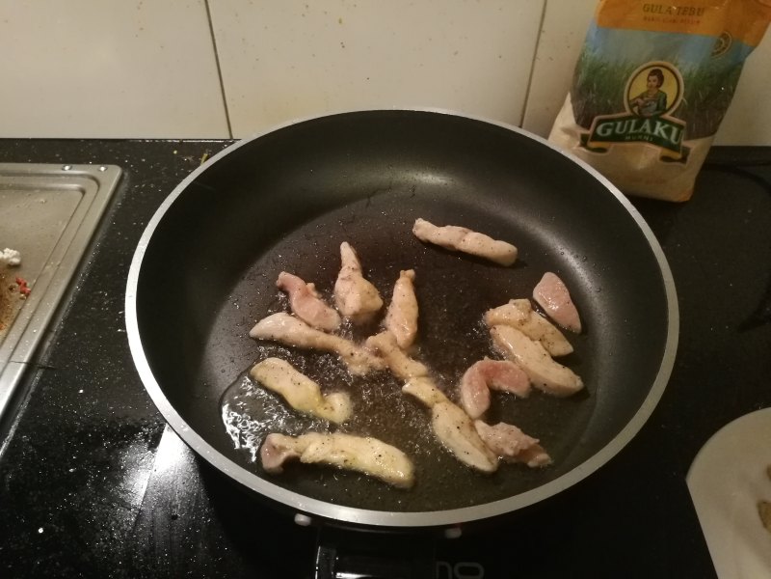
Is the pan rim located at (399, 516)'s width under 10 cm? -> No.
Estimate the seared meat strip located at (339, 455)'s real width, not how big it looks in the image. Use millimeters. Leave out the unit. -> 17
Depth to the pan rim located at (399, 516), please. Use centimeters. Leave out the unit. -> 35.9
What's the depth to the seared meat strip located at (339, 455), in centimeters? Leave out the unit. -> 41.6
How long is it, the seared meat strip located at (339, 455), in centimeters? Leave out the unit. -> 7.6
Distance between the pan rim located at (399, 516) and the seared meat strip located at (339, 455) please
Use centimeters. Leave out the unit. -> 6.6
